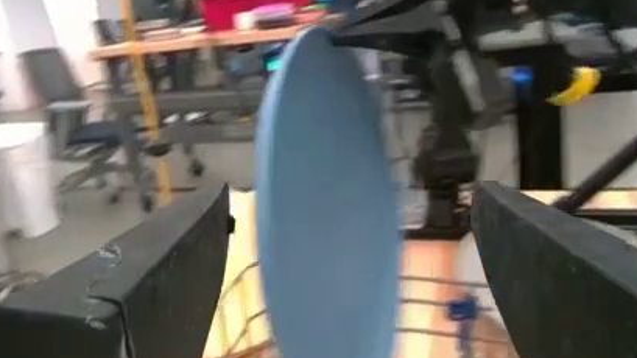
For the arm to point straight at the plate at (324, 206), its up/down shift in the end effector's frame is 3.9 inches down.
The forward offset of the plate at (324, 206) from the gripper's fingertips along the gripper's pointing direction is 6.7 inches.
